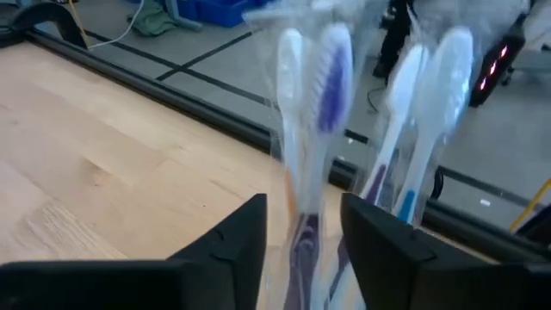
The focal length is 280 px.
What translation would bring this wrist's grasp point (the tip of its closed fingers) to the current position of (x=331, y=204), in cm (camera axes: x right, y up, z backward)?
(4.1, -2.7, -15.2)

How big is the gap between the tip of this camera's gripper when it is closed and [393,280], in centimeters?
4.6

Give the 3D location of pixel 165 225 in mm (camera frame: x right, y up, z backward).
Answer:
(-96, -59, -239)

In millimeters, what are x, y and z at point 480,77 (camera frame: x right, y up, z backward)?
(1398, 536, -1891)

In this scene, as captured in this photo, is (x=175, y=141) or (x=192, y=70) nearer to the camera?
(x=175, y=141)

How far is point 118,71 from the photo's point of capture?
1.296 feet

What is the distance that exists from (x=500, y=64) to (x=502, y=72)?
0.059 meters

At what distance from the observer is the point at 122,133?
1.054 ft

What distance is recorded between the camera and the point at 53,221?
0.237 metres

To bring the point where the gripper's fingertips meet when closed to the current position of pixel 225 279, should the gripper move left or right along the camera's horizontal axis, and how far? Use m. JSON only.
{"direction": "left", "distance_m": 0.020}

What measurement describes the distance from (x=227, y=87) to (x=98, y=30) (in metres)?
1.621

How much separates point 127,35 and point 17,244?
2876 millimetres

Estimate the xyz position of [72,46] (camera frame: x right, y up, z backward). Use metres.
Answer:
(-0.325, 0.175, -0.439)

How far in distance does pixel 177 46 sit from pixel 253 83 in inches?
36.04

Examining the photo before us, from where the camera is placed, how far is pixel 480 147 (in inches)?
65.32

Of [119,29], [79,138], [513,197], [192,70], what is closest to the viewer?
[79,138]

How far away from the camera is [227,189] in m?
0.268

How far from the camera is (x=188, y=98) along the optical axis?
1.151 feet

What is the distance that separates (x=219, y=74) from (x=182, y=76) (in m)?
0.273

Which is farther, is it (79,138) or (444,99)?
(79,138)

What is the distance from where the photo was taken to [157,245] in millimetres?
225

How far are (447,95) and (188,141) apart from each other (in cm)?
27.3

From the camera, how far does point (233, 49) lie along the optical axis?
2.435 m

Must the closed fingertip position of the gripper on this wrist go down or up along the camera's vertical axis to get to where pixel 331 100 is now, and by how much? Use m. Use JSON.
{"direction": "up", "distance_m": 0.039}

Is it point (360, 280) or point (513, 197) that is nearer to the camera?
point (360, 280)

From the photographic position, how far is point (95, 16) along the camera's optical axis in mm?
2874

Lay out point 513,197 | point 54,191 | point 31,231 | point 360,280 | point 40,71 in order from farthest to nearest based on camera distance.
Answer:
point 513,197 > point 40,71 > point 54,191 > point 31,231 > point 360,280
